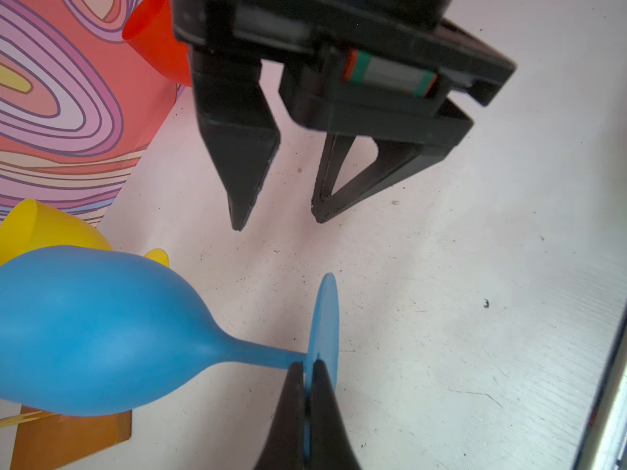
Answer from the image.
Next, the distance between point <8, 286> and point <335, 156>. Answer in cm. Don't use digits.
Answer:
Seventeen centimetres.
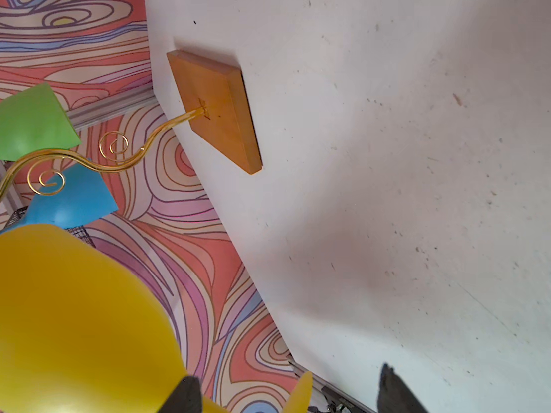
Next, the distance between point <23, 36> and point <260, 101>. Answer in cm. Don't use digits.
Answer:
Forty-eight centimetres.
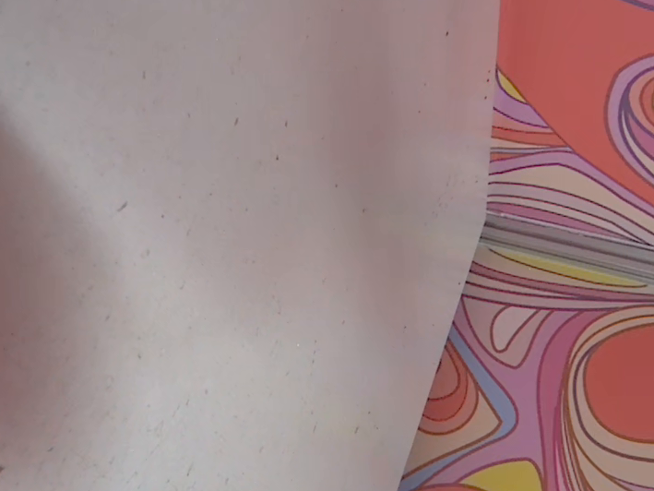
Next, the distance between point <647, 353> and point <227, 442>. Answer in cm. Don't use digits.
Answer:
Seventy-four centimetres.
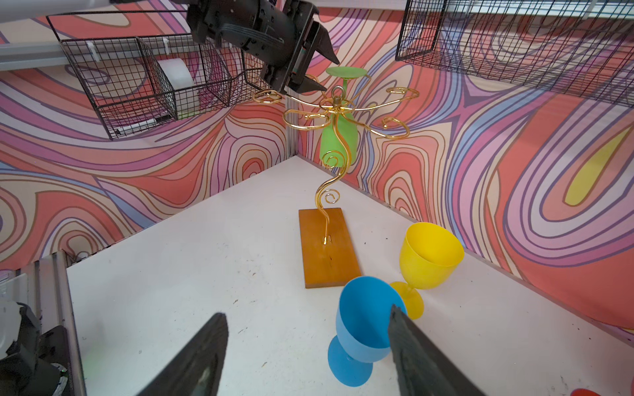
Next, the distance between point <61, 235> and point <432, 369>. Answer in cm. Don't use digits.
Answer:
Seventy-six centimetres.
